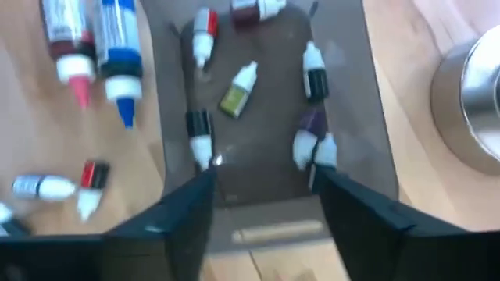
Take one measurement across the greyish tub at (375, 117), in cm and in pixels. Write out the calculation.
True size ≈ 19.6 cm
Opposite edges: (261, 23), (288, 241)
Apparent size = √((288 - 261)² + (241 - 23)²) = 220 px
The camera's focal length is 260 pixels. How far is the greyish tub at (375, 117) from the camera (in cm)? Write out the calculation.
Distance from the camera = focal length · true size / apparent size = 260 · 19.6 / 220 = 23.2 cm
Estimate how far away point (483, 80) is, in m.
0.19
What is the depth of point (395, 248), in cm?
6.4
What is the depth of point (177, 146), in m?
0.23
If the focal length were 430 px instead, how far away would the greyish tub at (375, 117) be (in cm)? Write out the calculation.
Distance from the camera = focal length · true size / apparent size = 430 · 19.6 / 220 = 38.3 cm
